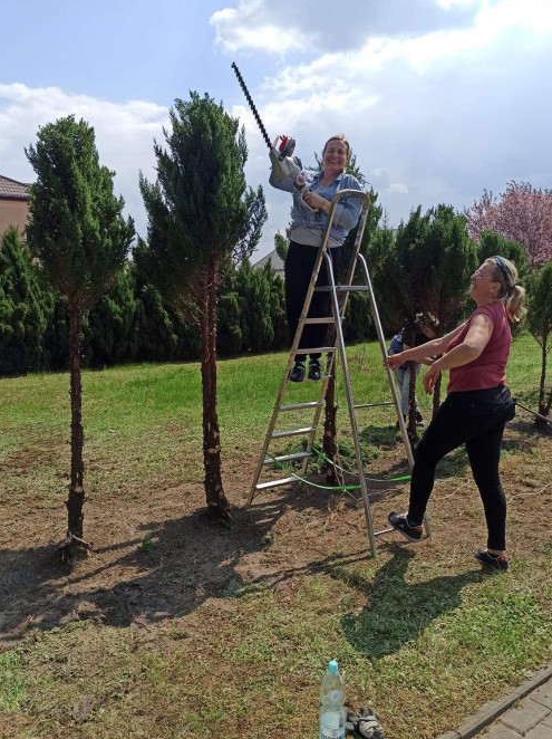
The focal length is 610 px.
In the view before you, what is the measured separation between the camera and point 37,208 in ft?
13.5

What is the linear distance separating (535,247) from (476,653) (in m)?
37.1

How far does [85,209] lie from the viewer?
4.11 m

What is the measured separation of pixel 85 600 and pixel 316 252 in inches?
125

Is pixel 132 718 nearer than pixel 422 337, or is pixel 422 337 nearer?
pixel 132 718

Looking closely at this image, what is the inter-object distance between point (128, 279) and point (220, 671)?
13898mm

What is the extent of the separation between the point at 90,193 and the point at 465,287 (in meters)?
4.30

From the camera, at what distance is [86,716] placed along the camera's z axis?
2.84 meters

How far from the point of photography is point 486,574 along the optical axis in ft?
13.9

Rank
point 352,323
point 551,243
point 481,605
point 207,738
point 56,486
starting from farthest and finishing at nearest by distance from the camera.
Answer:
point 551,243 > point 352,323 > point 56,486 > point 481,605 > point 207,738

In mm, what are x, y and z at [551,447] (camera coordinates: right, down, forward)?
(3295, 929, 7384)

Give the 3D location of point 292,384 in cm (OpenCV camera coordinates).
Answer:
(31, 29, 1162)

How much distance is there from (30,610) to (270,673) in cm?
159

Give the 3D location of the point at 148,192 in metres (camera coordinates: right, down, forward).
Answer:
(-0.95, -1.32, 4.58)

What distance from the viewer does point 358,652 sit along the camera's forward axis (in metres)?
3.32

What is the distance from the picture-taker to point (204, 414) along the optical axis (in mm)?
4870

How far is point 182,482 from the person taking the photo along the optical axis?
6063 millimetres

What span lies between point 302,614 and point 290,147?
3.36 m

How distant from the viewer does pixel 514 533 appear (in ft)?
16.3

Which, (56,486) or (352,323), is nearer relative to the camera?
(56,486)

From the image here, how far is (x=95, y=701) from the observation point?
9.63 ft

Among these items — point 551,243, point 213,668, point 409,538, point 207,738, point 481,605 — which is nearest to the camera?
point 207,738
